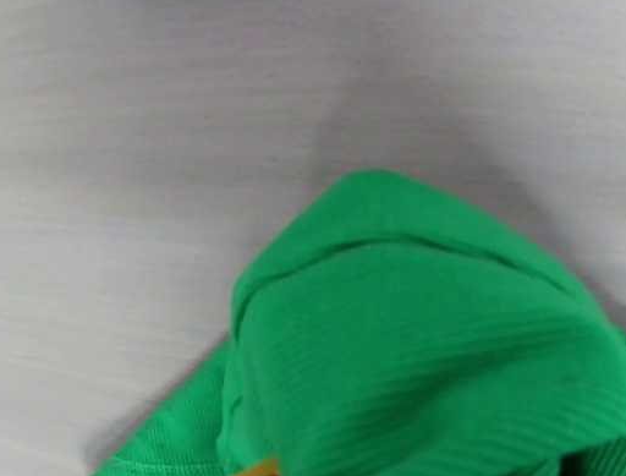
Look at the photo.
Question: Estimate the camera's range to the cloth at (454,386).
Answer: 0.066 m

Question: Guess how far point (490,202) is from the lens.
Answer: 0.143 m

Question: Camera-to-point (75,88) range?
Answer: 0.151 m

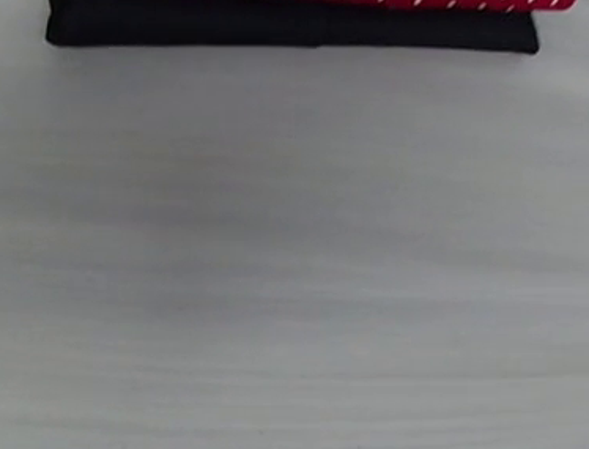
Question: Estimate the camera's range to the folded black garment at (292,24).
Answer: 0.273 m

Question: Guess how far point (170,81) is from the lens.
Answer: 0.271 m

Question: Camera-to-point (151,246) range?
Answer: 0.248 m

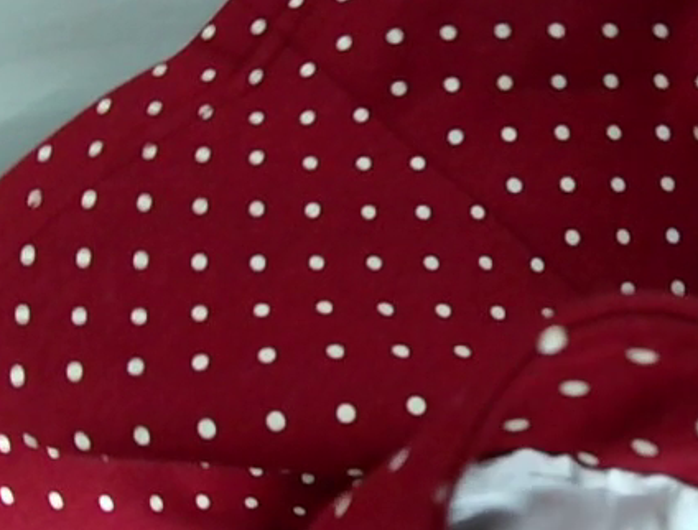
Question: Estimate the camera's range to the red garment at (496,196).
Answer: 0.165 m

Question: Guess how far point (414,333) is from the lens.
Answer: 0.160 m

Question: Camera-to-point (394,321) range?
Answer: 0.159 m

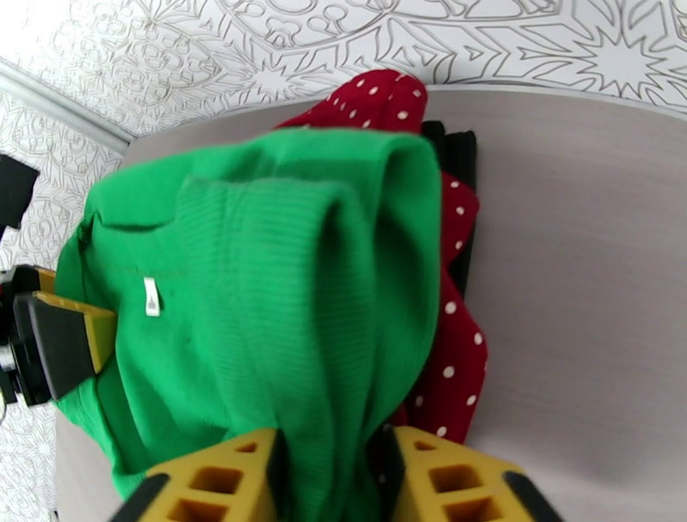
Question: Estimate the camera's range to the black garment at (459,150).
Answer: 0.139 m

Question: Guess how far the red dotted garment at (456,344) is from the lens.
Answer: 0.095 m

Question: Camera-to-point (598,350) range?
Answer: 0.099 m

